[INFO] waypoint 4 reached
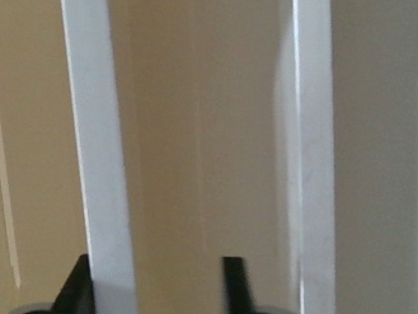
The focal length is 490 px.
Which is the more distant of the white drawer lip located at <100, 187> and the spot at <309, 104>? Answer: The spot at <309, 104>.
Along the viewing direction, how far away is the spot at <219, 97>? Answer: Roughly 23.8 centimeters.
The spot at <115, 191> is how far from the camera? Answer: Roughly 13.1 centimeters.
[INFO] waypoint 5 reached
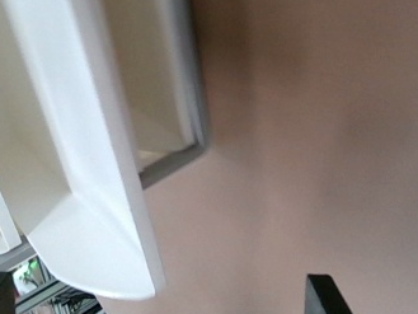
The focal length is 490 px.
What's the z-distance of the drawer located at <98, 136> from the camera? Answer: Roughly 33.7 centimeters.
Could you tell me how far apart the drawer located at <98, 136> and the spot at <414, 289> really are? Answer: Roughly 25.5 centimeters.
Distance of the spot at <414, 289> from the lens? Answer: Roughly 37.5 centimeters.
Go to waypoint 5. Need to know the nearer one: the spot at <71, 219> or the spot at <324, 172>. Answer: The spot at <324, 172>.
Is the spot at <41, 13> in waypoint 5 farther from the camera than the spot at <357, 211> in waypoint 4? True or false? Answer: True.
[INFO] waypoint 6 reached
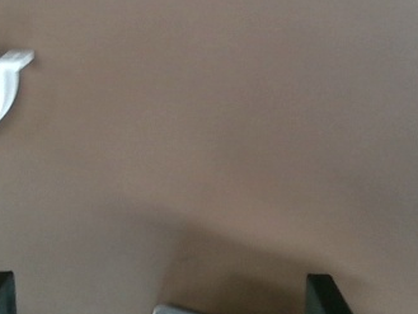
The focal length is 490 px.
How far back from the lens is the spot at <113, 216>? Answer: Roughly 52.3 centimeters.
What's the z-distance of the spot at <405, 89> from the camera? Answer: Roughly 40.9 centimeters.
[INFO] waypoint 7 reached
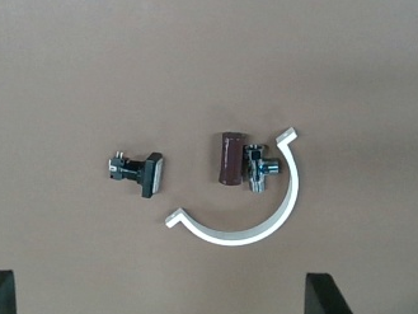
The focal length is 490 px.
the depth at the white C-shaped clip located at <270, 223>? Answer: Roughly 63.1 centimeters.
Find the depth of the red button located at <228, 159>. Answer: Roughly 59.6 centimeters.
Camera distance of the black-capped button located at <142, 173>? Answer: Roughly 60.3 centimeters.
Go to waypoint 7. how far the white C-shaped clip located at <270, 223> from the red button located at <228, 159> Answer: Roughly 10.3 centimeters.
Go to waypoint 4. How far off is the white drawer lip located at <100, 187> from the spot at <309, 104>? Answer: Roughly 6.7 centimeters.
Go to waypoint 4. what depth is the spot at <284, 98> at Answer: Roughly 16.2 centimeters.
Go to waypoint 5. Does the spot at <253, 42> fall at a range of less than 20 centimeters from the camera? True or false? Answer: False.
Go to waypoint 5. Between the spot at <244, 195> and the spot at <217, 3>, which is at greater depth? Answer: The spot at <244, 195>.
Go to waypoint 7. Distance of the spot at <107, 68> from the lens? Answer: Roughly 58.6 centimeters.
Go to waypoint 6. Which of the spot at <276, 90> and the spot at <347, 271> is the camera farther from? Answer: The spot at <347, 271>.
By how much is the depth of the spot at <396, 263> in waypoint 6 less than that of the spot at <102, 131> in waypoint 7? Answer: 9.1 centimeters.
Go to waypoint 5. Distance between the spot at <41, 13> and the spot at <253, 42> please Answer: Roughly 16.7 centimeters.
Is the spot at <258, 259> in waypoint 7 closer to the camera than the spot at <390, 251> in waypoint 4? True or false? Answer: False.
